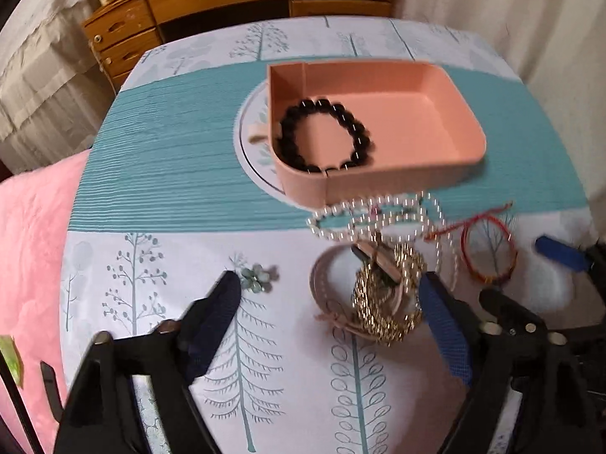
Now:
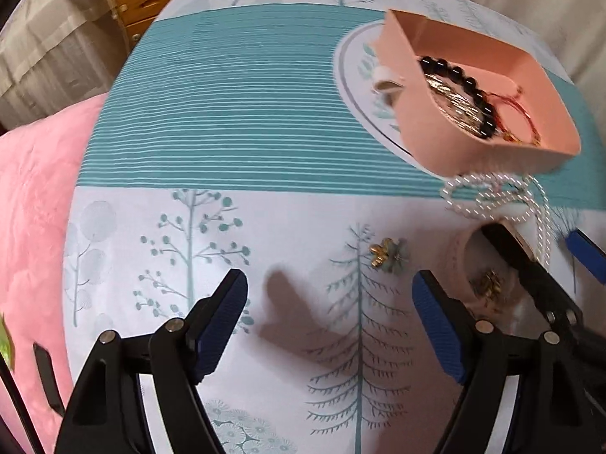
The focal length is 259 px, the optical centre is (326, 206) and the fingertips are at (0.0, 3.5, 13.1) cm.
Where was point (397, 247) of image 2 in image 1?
[265, 270]
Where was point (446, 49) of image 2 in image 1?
[338, 84]
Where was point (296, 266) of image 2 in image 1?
[194, 286]
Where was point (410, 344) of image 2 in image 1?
[279, 352]
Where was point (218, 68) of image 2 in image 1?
[157, 137]
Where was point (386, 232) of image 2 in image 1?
[257, 259]
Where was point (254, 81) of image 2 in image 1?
[178, 147]
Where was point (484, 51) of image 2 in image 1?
[377, 77]
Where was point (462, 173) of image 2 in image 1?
[331, 203]
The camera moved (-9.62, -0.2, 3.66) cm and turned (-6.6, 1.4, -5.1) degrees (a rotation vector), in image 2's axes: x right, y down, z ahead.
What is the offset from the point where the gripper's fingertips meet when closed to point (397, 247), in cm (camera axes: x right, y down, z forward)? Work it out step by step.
In image 1: (265, 270)
Lens distortion: small
With the camera's turn undone = (265, 270) rotated by (6.6, -1.4, 5.1) degrees = (256, 234)
Parallax in x = 256 - 397 = -141 px
Pixels from centre = 256 - 326 = -70 px
Depth = (focal length · move right - pixels from centre · move ahead) / parallax = (259 · (-9.62) - (-70) · 3.66) / (-141) = (-2491.58 - (-256.2)) / (-141) = -2235.38 / (-141) = 15.9 cm
Right of the camera ≈ 4.5 cm
Down from the camera ≈ 2.6 cm
From the fingertips = (right, down, depth) - fingertips = (4.5, 2.6, 15.9) - (0.0, 3.5, 13.1) = (4.5, -0.9, 2.8) cm
Would the fingertips close on that exact spot? no
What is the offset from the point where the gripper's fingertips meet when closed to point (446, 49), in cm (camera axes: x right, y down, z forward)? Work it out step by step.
In image 1: (338, 84)
Lens distortion: too large to triangulate
Estimated depth ≈ 19.2 cm
Right of the camera ≈ 11.4 cm
Down from the camera ≈ -14.9 cm
From the fingertips = (right, down, depth) - fingertips = (11.4, -14.9, 19.2) - (0.0, 3.5, 13.1) = (11.4, -18.4, 6.1) cm
Would the fingertips close on that exact spot? no
